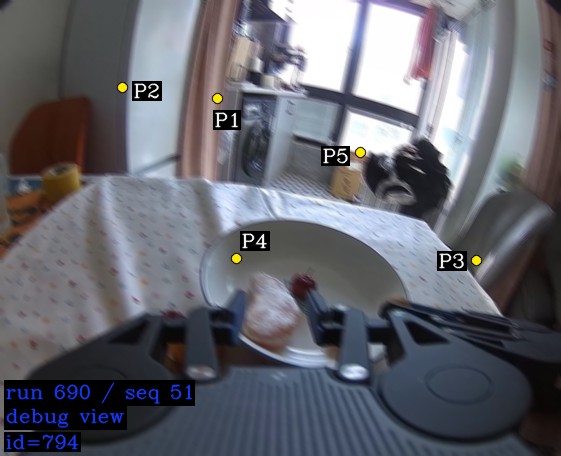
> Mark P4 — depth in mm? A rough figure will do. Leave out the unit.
273
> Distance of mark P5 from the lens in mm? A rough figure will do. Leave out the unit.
2615
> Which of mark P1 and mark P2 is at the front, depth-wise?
mark P2
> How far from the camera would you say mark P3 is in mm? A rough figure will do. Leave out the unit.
936
